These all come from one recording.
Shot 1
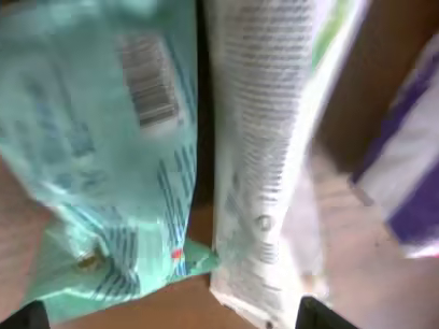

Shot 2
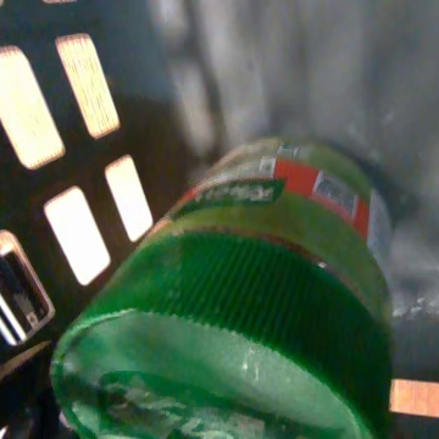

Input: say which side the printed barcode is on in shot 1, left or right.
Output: left
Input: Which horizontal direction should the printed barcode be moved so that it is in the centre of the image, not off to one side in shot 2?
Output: left
